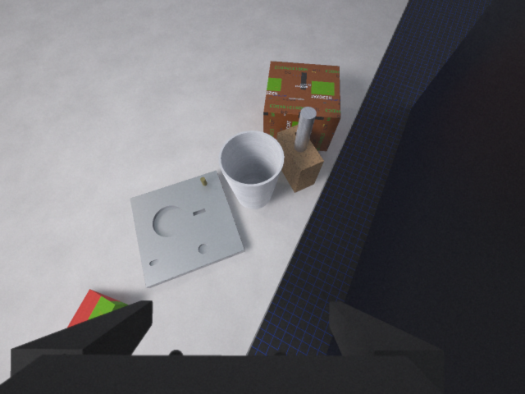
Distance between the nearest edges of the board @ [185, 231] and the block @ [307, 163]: 0.10 m
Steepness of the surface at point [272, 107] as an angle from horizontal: 2 deg
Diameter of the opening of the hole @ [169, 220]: 0.05 m
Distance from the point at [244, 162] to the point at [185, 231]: 0.14 m
